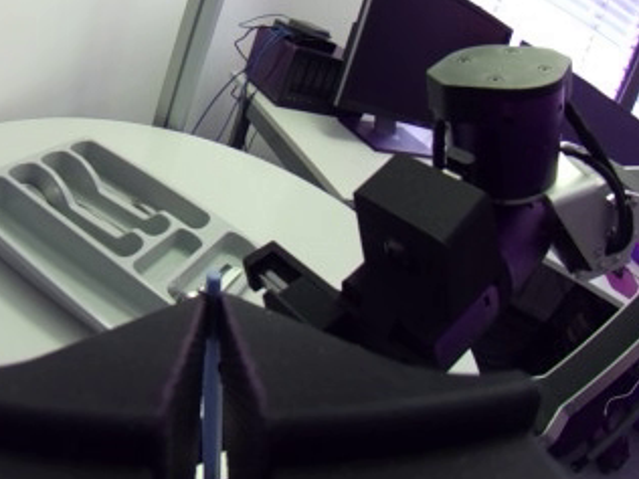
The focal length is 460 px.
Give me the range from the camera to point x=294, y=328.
7.9cm.

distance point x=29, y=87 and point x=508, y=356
The distance is about 217.3cm.

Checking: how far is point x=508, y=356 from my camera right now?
It's 204.6cm away.

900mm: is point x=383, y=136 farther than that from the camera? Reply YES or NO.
YES

